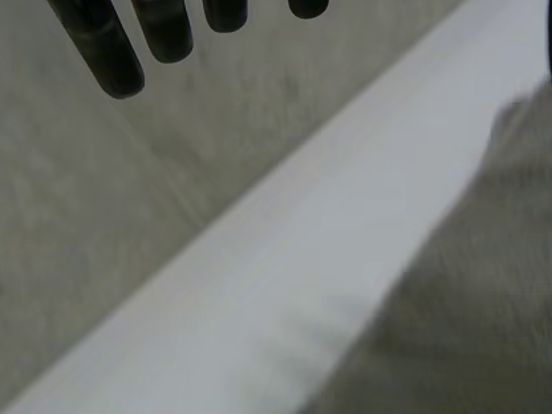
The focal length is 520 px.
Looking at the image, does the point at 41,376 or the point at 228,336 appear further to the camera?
the point at 41,376

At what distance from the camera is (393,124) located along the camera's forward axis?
21.19 inches

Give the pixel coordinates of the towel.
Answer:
[535, 381]

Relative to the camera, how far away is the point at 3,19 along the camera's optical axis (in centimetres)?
56.3

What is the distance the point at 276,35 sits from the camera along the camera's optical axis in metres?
0.697

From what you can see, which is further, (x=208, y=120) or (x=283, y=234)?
(x=208, y=120)

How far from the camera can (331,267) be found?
0.367 meters

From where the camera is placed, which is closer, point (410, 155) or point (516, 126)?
point (516, 126)

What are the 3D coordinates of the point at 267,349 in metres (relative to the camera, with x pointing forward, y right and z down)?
(0.331, -0.005, 0.091)

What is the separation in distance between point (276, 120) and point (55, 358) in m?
0.390

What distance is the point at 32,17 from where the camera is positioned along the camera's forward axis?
0.575 metres

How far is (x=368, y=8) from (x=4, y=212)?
54.8cm

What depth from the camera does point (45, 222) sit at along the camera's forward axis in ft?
1.924

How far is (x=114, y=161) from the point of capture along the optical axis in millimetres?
615

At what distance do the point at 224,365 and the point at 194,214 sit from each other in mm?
330

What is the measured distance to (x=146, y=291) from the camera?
600 mm

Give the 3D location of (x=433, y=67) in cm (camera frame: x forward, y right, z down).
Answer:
(62.9, 19.4, -17.3)

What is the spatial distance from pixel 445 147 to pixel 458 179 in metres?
0.062
